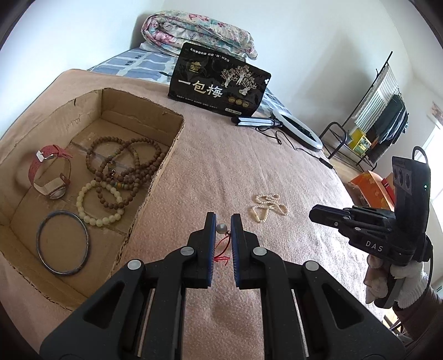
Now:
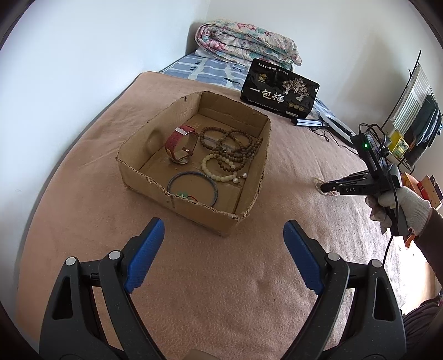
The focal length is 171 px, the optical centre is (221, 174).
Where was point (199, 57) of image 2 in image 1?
[144, 51]
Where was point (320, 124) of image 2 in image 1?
[271, 123]
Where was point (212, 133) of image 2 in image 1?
[106, 146]
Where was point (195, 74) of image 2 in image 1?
[127, 68]
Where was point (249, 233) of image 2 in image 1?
hidden
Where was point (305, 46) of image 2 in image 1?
[264, 41]
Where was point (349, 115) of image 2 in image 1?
[306, 112]
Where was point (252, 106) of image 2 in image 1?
[179, 103]
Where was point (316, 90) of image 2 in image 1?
[266, 81]
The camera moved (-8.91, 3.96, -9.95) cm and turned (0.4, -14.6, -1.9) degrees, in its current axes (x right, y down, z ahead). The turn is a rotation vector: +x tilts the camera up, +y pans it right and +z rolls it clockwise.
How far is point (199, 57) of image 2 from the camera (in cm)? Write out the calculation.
Same point in image 1: (144, 51)
Lens distortion: too large to triangulate
Depth ≈ 92.7 cm
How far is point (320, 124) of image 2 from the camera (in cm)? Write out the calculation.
Same point in image 1: (271, 123)
Lens distortion: too large to triangulate
Depth ≈ 53.9 cm
